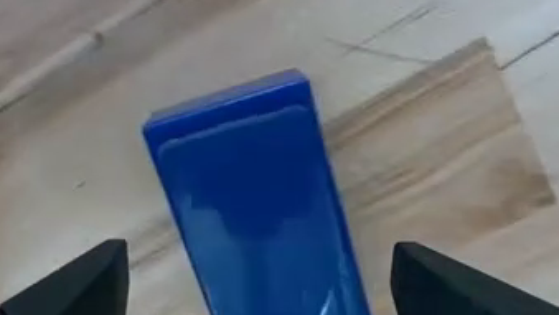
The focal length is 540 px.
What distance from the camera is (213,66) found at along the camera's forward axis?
0.390 ft

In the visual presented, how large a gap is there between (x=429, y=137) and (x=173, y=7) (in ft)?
0.211

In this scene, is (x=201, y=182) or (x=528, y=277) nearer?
(x=201, y=182)

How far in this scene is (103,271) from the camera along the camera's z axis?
8.3cm

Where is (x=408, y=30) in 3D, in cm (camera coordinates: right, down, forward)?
(2.7, -2.7, 12.0)

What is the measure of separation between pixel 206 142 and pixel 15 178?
5.3 cm

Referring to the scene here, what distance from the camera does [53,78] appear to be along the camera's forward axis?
117 millimetres

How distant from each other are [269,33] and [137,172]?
1.74 inches

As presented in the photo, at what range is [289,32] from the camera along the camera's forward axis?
11.8cm

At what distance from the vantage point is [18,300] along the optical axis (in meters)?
0.070

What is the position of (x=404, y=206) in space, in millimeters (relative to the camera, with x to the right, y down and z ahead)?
(29, 12, 132)

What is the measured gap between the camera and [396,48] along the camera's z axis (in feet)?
0.396

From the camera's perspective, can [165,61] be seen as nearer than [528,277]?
Yes

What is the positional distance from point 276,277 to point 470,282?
0.142ft

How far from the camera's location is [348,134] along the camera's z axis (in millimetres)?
126

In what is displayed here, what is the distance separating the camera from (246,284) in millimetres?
117

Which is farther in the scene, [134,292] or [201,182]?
[134,292]

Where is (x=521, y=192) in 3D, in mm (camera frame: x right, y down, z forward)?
(56, 8, 133)

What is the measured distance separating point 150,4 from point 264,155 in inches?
1.63

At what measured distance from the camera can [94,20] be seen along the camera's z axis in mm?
114

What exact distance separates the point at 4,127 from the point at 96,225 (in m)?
0.032
